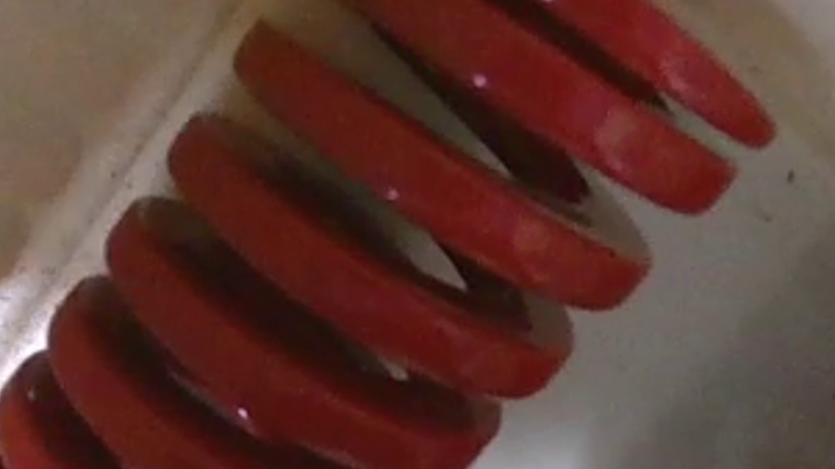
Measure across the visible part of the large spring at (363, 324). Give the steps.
True size ≈ 3.1 cm
Opposite edges: (167, 160), (493, 432)
Size in the image = √((493 - 167)² + (432 - 160)²) = 425 px
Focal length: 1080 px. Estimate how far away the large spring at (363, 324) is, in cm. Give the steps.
Depth = focal length · true size / size in the image = 1080 · 3.1 / 425 = 7.9 cm
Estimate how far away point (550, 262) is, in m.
0.07
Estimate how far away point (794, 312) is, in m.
0.09
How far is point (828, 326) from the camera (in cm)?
9.3
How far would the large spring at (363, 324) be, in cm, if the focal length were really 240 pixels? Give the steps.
Depth = focal length · true size / size in the image = 240 · 3.1 / 425 = 1.8 cm
